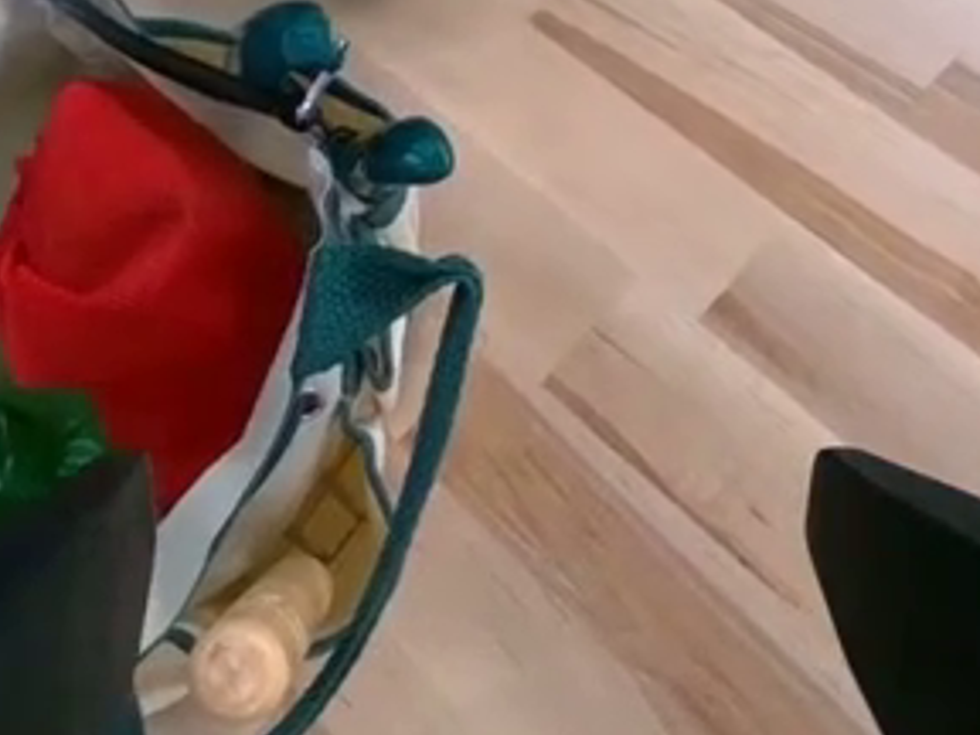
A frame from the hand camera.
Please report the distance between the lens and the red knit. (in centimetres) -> ~21.6 cm
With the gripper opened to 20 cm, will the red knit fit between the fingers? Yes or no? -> Yes
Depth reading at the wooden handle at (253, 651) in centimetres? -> ~17.1 cm
